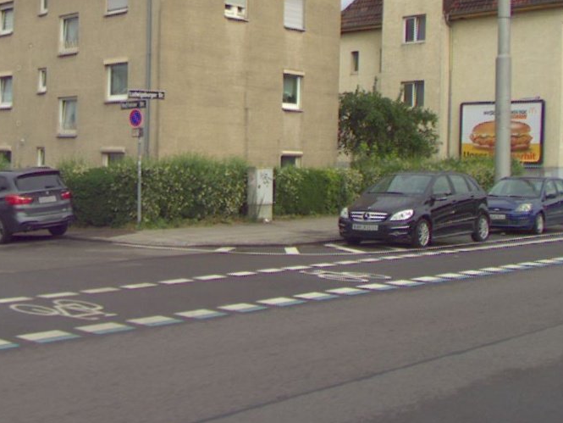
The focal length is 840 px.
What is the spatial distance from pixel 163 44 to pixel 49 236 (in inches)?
315

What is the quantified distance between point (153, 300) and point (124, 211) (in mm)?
10550

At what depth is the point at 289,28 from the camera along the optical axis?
29259mm

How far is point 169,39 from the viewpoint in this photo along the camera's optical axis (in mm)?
24872

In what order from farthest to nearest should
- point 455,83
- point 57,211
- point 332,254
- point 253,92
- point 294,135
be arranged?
1. point 455,83
2. point 294,135
3. point 253,92
4. point 57,211
5. point 332,254

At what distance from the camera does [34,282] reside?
11.1 m

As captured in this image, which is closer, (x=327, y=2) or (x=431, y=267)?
(x=431, y=267)

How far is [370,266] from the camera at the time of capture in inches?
555

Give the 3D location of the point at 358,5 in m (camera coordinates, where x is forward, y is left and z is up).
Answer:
(46.67, -3.95, 10.54)

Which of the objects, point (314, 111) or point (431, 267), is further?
point (314, 111)

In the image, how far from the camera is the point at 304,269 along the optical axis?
13287mm

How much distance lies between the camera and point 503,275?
13511mm

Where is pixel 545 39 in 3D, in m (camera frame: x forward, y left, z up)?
(40.53, -11.20, 7.33)

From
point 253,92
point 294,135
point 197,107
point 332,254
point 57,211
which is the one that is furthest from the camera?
point 294,135

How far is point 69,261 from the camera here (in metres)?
13.8

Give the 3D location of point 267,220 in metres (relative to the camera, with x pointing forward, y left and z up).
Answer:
(22.53, 0.41, -0.23)

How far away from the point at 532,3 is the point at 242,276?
3184 centimetres

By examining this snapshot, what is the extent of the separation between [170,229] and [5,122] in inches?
541

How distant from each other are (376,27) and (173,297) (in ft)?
123

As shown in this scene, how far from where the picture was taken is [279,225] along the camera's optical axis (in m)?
21.5

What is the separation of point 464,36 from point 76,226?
27089 millimetres

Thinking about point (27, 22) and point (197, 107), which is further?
point (27, 22)

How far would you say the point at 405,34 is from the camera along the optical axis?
4382 centimetres
